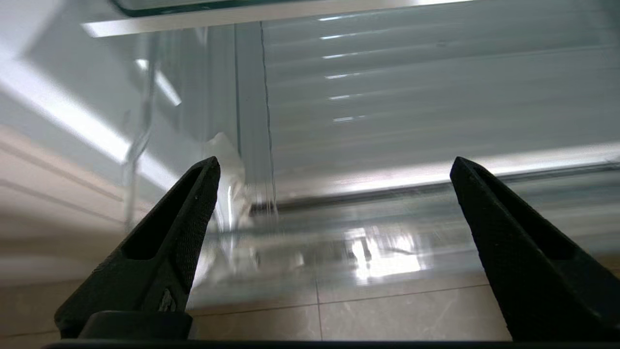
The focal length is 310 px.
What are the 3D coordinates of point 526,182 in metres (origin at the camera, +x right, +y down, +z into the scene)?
(0.232, 0.008, 0.335)

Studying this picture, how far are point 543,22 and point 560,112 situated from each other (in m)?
0.10

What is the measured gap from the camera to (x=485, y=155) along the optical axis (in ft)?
0.96

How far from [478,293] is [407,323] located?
0.812 ft

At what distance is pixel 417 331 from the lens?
0.96 m

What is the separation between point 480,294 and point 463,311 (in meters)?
0.08

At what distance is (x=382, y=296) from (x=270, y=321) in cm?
36.9

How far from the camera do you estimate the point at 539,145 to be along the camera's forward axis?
29.3 cm

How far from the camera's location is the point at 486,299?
3.211 ft

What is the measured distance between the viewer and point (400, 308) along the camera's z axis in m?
0.99

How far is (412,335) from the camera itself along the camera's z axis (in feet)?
3.07

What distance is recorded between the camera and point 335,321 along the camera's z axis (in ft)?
3.23

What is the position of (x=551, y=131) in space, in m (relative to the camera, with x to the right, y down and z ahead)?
(0.226, -0.042, 0.292)

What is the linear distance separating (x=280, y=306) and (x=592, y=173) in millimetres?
899

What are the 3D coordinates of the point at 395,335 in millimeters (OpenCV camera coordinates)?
(249, 477, 926)

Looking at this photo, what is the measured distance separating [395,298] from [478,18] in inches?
34.70

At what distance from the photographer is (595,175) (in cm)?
32.9

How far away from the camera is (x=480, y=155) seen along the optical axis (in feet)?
0.96
